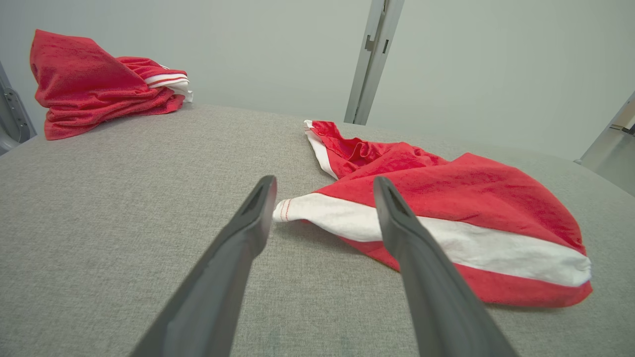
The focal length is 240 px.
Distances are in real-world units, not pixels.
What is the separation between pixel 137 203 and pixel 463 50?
2.702ft

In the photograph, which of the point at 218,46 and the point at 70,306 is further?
the point at 218,46

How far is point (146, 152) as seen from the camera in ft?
0.92

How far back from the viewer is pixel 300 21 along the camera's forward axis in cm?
60.6

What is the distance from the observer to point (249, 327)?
0.520ft

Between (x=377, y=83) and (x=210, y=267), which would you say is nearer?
(x=210, y=267)

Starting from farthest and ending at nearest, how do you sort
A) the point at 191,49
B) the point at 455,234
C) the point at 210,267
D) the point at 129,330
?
the point at 191,49 > the point at 455,234 > the point at 129,330 > the point at 210,267

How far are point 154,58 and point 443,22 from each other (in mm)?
775

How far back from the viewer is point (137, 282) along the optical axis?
0.17 metres

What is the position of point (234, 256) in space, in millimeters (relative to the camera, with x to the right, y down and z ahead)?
(-24, 25, 69)

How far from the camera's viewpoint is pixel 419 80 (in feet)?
2.33

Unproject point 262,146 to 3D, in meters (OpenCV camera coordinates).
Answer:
(-0.074, -0.033, 0.325)

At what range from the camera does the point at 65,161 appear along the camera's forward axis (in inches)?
9.88

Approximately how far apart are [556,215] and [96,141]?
19.91 inches

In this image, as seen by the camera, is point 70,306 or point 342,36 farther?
point 342,36

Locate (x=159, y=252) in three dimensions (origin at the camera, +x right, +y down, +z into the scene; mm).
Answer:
(-124, 64, 186)

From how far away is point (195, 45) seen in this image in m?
0.62

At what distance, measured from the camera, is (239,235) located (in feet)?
0.24

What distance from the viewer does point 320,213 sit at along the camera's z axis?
0.20 metres

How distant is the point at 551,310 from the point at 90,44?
1.861ft

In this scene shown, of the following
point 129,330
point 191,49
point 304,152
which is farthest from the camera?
point 191,49

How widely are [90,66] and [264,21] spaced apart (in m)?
0.43

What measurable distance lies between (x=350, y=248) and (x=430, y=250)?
154mm
